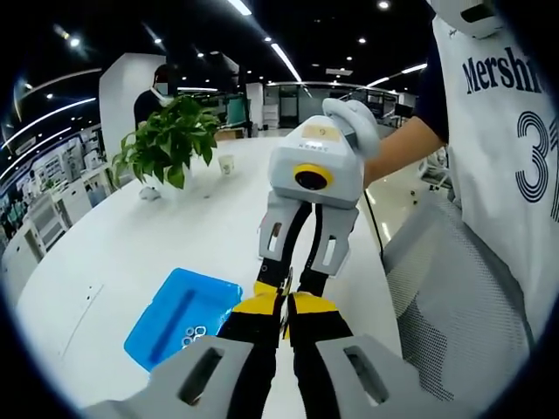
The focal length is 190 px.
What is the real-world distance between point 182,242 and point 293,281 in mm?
273

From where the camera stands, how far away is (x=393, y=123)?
167.52 inches

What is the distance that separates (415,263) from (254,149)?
1.124 meters

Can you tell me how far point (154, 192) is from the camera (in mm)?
584

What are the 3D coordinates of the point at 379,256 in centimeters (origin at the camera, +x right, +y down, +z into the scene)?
(19.7, 9.3, 33.4)

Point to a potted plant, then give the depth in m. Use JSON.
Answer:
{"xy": [170, 140], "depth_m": 0.388}

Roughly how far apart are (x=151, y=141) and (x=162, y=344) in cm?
49.8

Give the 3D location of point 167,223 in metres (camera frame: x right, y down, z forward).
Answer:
(-0.330, 0.037, 0.451)

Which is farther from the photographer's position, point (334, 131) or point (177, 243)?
point (177, 243)

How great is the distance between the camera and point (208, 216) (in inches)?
19.04

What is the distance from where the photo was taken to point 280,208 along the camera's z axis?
0.563ft

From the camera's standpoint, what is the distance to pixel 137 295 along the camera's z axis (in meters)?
0.244

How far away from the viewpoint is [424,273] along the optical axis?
0.225 metres

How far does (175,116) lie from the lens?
453 mm

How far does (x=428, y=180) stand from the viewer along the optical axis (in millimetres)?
1705

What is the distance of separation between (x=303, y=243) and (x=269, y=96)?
6.623 metres

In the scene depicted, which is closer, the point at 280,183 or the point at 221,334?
the point at 221,334

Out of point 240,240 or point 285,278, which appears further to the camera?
point 240,240
